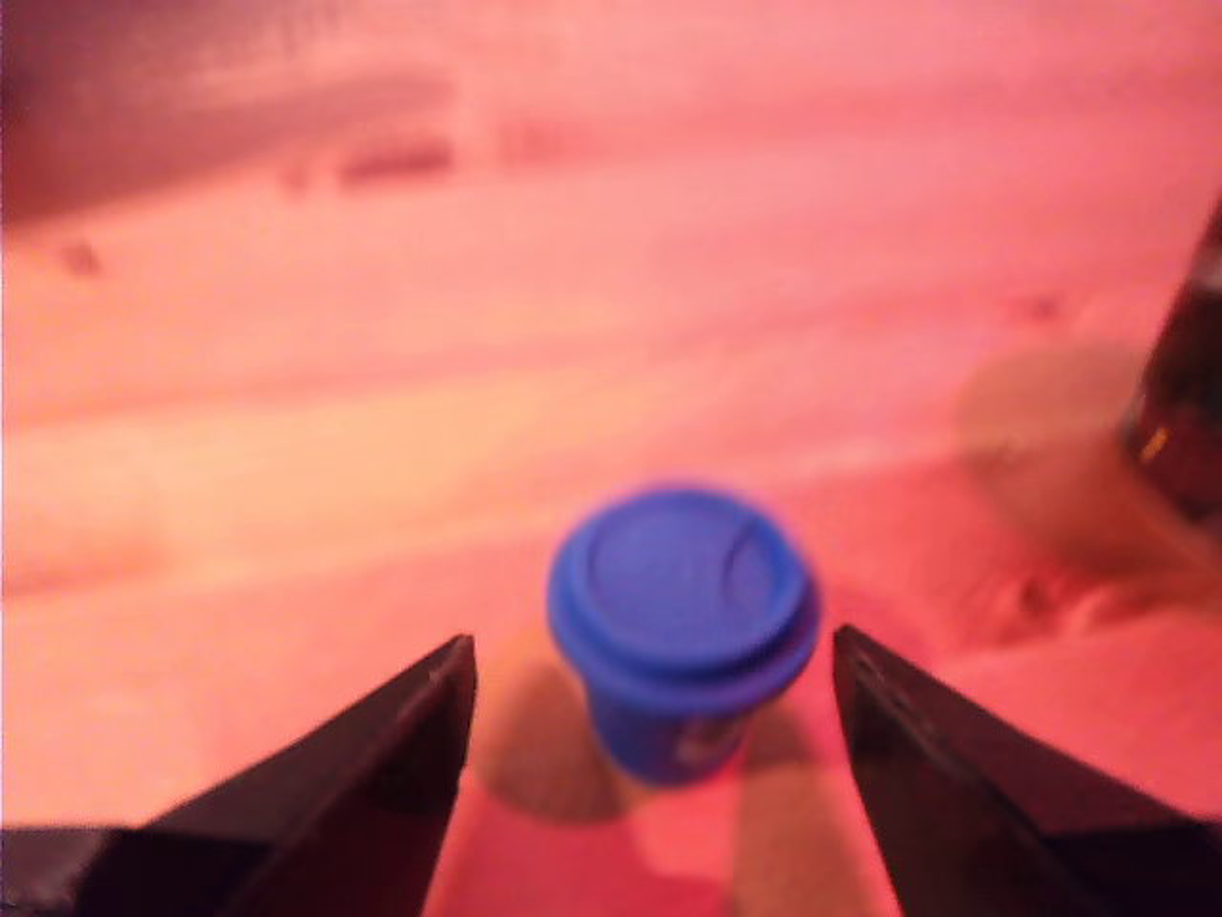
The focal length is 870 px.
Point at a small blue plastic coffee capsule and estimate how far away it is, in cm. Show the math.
Position in the image: (682, 625)
Edge pixels: (580, 676), (811, 572)
Size in the image = √((811 - 580)² + (676 - 572)²) = 253 px
Physical size ≈ 3.2 cm
Distance = focal length · physical size / size in the image = 870 · 3.2 / 253 = 11.0 cm
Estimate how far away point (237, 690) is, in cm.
14.4
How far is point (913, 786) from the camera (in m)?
0.101
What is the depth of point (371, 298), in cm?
22.1
